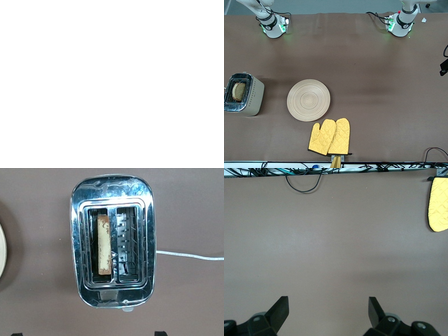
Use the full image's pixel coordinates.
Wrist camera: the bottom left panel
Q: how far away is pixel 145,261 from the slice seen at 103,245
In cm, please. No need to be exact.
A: 9
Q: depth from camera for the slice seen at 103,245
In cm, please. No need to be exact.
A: 38
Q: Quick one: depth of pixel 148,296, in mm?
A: 432
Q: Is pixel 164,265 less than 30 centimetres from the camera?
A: no
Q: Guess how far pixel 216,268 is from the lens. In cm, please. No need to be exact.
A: 60
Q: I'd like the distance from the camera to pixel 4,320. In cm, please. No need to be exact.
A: 63
